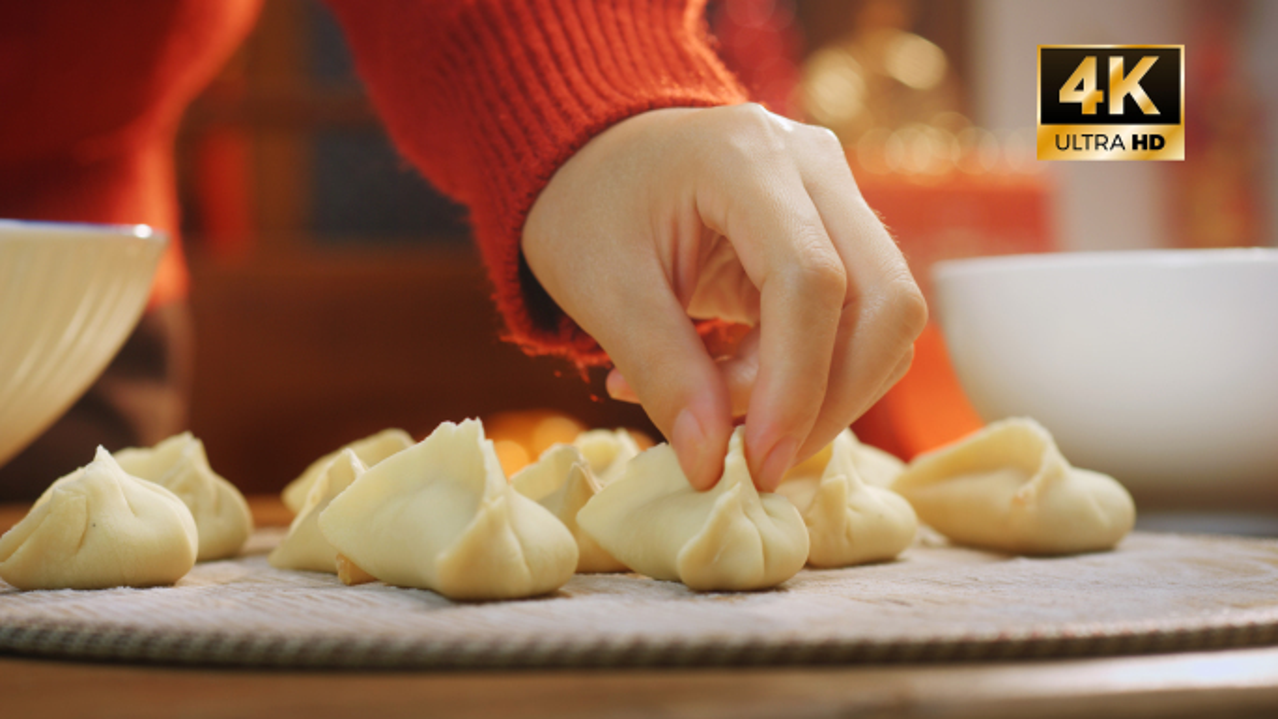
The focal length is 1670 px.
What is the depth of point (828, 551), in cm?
46.3
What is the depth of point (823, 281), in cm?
41.4
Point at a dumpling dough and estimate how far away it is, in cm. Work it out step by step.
Pixel: (451, 523)
Edges: (339, 495), (576, 555)
Size in the image = √((576 − 339)² + (555 − 495)²) = 244 px
Physical size ≈ 6.0 cm
Depth = focal length × physical size / size in the image = 1670 × 6.0 / 244 = 41.1 cm
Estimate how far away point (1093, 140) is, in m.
0.535
